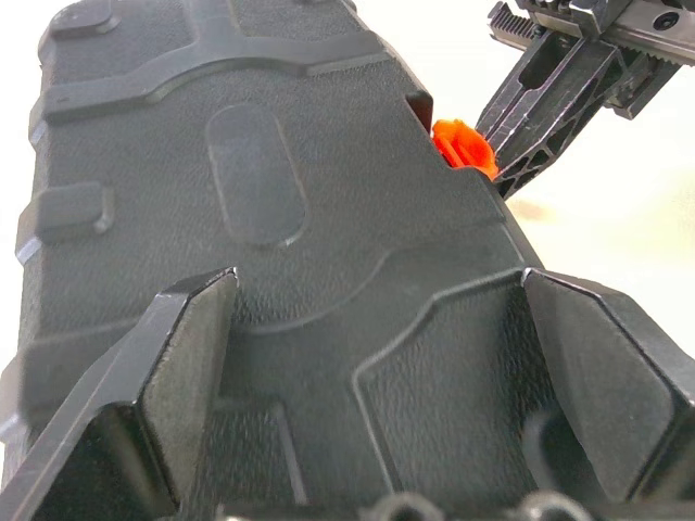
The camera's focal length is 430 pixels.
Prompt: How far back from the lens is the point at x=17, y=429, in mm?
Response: about 83 millimeters

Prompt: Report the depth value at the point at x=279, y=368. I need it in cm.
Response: about 9.4 centimeters

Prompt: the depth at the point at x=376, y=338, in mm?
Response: about 98 millimeters

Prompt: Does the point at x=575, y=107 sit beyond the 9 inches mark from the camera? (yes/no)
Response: no

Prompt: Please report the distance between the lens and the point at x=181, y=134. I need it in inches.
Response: about 5.1 inches

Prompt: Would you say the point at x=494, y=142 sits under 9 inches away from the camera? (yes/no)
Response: yes

